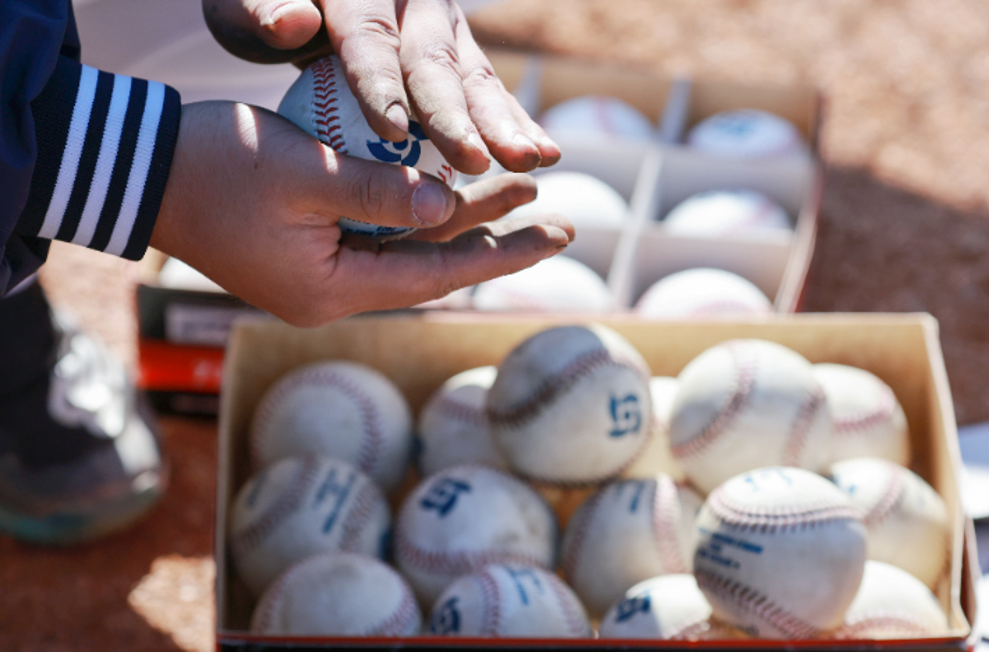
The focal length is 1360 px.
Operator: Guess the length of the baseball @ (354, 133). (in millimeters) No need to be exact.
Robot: 63 mm
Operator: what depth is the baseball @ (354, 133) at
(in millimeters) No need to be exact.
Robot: 456 mm
